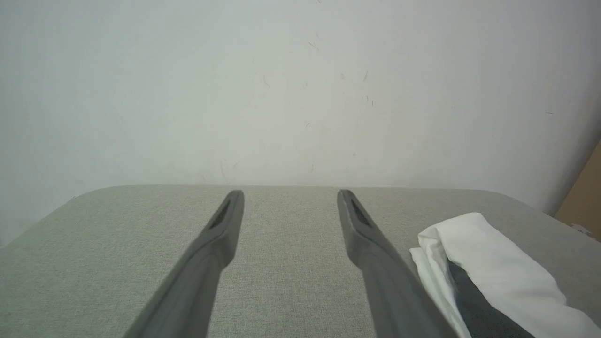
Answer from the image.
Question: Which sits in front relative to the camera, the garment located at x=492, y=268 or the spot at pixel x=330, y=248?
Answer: The garment located at x=492, y=268

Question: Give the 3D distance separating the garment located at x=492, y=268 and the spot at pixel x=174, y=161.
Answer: Roughly 69.5cm

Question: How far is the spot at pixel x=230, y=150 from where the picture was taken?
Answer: Roughly 64.9cm

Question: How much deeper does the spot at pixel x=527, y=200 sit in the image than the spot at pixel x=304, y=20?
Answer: Roughly 33.3cm

